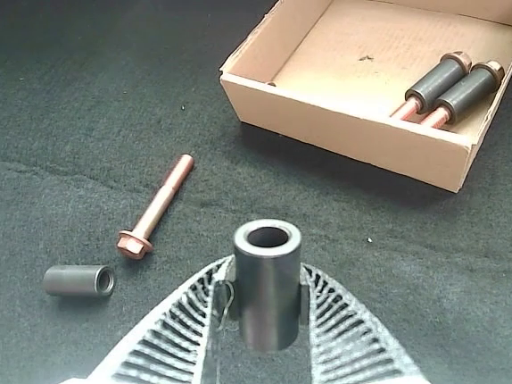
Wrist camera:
Give the true size of the loose sleeve along its longest axis. Answer in inches. Answer in a sentence. The length of the loose sleeve is about 1.6 inches.
Planning a pinch grasp: is the loose sleeve narrower than the 0.28 inches finger gap? (yes/no) No
What's the distance from my viewpoint to the loose bolt? Answer in inches. Answer in a sentence. From the lens, the loose bolt is about 10.1 inches away.
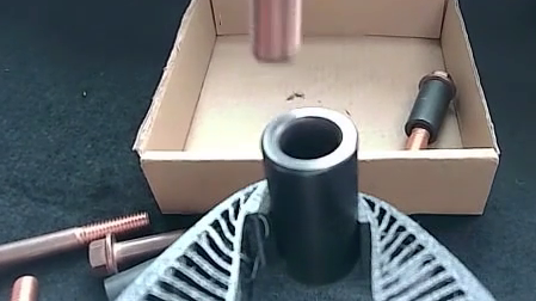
Planning a pinch grasp: is the sleeve narrower than the 2 inches finger gap? (yes/no) Yes
What's the distance from my viewpoint to the sleeve? Answer in inches. Answer in a sentence. From the lens, the sleeve is about 4.5 inches away.
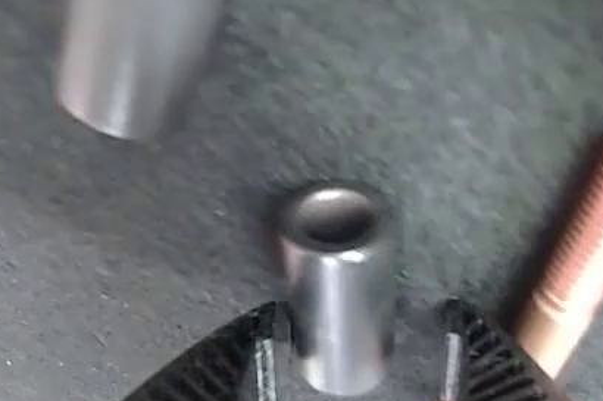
Planning a pinch grasp: is the upright grey sleeve narrower than the 2 inches finger gap? (yes/no) Yes
What's the distance from my viewpoint to the upright grey sleeve? Answer in inches. Answer in a sentence. From the lens, the upright grey sleeve is about 4.5 inches away.
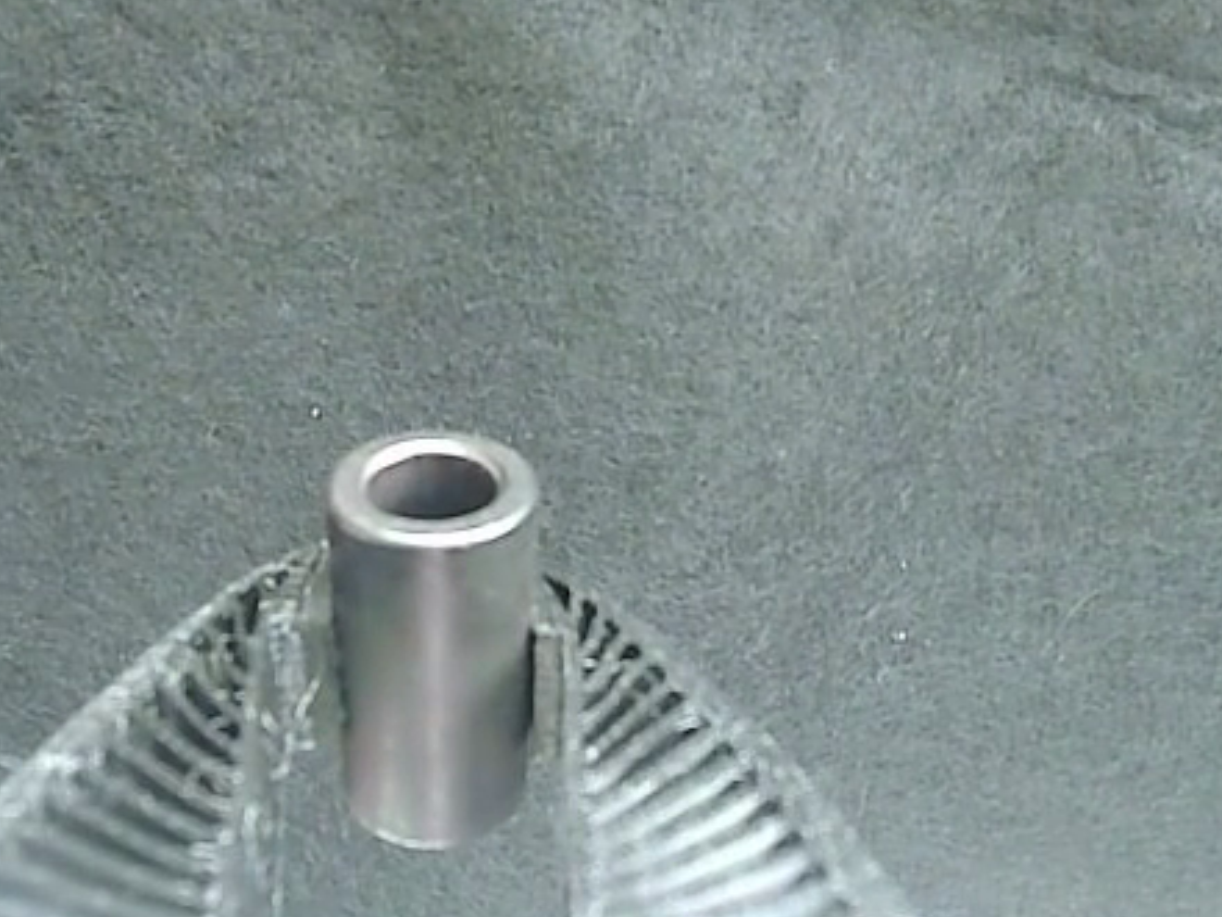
What's the distance from my viewpoint to the sleeve? Answer in inches. Answer in a sentence. From the lens, the sleeve is about 4.4 inches away.
